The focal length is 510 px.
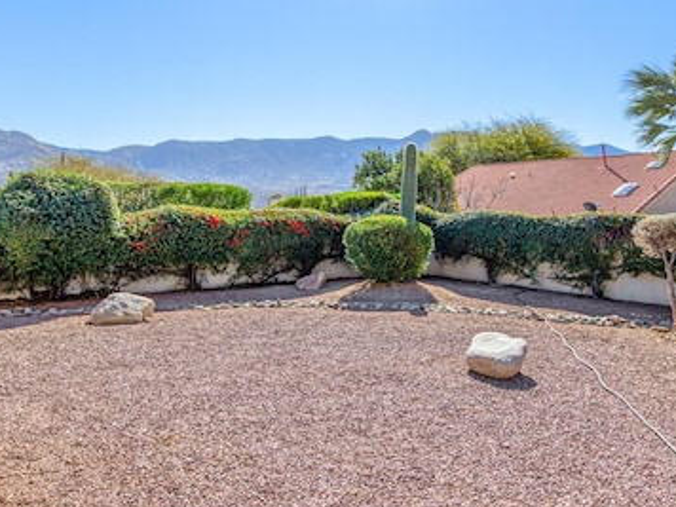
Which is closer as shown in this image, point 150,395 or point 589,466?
point 589,466

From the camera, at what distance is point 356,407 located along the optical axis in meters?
4.27

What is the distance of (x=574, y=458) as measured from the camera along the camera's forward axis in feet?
11.2

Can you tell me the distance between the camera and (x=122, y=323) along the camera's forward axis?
23.5ft

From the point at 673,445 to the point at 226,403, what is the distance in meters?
3.38

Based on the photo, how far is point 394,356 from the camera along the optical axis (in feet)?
18.7

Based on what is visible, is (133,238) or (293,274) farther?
(293,274)

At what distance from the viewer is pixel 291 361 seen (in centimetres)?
549

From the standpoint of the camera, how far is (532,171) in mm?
20668

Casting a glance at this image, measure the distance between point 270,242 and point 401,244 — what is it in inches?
108

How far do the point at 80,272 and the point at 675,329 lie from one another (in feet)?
30.7

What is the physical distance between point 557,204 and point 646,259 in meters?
9.18

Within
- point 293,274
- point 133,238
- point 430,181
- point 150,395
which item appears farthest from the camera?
point 430,181

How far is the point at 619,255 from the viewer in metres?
9.81

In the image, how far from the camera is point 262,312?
7942mm

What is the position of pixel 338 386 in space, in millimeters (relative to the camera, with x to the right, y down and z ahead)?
(24, 1187, 4751)

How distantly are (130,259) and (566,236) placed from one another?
8449mm

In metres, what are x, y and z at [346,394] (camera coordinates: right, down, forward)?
(0.09, 1.21, 4.56)

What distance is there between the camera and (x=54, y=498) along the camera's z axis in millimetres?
2934

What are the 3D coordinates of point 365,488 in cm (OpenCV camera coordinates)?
(17, 133, 303)

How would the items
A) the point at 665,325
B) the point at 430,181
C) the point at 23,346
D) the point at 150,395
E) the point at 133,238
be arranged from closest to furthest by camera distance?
the point at 150,395
the point at 23,346
the point at 665,325
the point at 133,238
the point at 430,181

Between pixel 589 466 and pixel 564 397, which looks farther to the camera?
pixel 564 397

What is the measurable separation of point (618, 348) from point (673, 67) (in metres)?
8.80
